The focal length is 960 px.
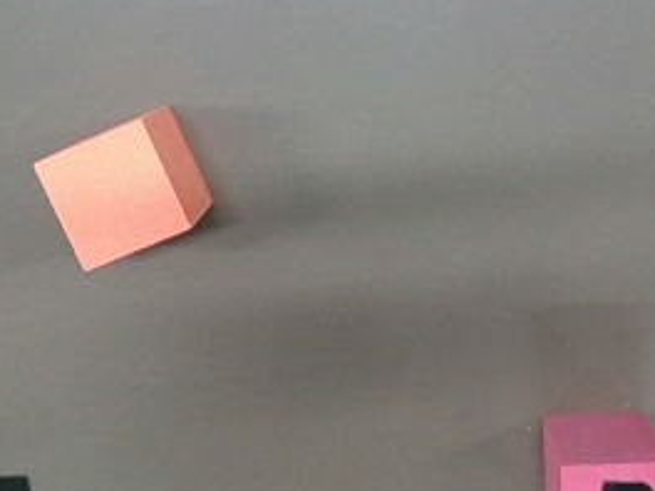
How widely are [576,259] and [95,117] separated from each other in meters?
0.28

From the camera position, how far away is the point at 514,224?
53.3 cm

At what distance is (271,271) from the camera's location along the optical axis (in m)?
0.55

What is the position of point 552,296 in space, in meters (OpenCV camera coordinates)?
(0.127, 0.028, 0.543)

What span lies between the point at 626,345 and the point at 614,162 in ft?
0.35

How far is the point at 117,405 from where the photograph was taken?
0.58 meters

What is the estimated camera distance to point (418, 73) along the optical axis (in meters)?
0.51

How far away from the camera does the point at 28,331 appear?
568 mm

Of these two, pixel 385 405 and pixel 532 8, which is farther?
pixel 385 405

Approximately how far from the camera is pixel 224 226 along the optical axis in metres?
0.54

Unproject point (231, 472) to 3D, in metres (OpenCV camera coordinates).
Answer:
(-0.055, 0.131, 0.584)

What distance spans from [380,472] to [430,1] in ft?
0.90

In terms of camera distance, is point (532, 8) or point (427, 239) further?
point (427, 239)

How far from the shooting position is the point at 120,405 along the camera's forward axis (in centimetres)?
57.7

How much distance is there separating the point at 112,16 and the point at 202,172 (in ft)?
0.32

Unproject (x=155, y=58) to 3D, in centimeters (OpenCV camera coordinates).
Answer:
(-9.3, -10.2, 52.0)

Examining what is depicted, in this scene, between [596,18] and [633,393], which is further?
[633,393]

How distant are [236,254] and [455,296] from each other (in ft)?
0.41

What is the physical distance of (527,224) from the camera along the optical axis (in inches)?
20.97

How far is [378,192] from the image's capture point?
53.3cm

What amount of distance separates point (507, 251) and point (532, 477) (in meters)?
0.14
